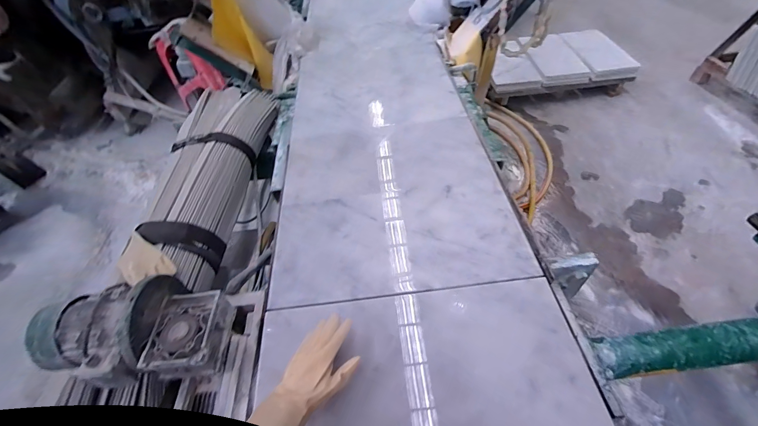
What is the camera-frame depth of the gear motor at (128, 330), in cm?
64.4
